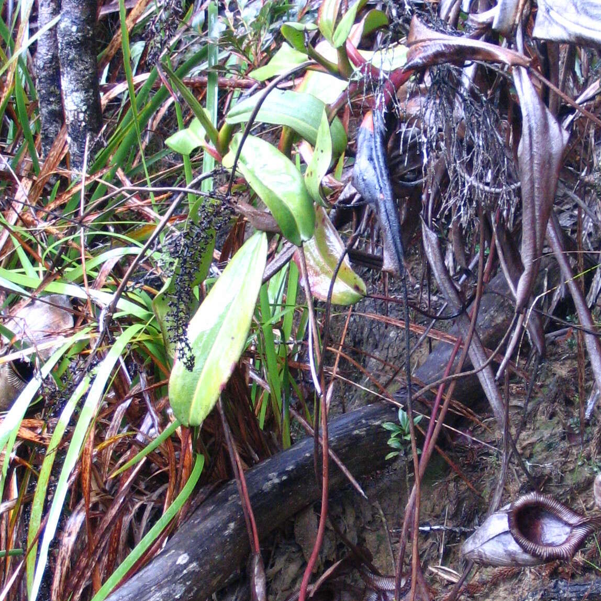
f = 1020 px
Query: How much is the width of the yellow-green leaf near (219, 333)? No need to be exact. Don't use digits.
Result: six centimetres
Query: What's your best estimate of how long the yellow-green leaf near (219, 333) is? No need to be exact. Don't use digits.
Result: twenty centimetres
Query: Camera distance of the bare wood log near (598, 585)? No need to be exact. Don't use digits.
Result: one hundred ten centimetres
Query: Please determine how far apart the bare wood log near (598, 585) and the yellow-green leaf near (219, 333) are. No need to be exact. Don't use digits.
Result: forty-eight centimetres
